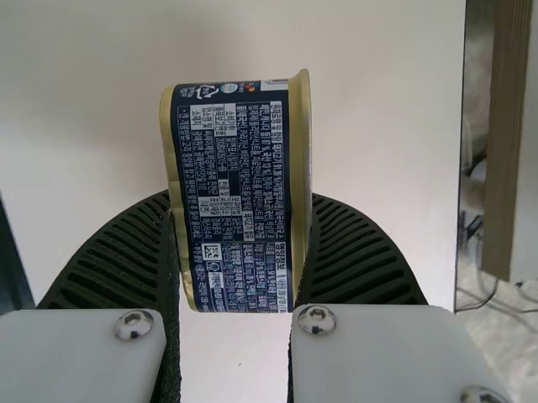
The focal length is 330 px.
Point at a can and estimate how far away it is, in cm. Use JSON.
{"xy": [236, 136], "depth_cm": 9.9}
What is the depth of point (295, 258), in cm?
10.9
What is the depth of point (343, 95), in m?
0.223
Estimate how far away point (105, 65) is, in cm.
18.3
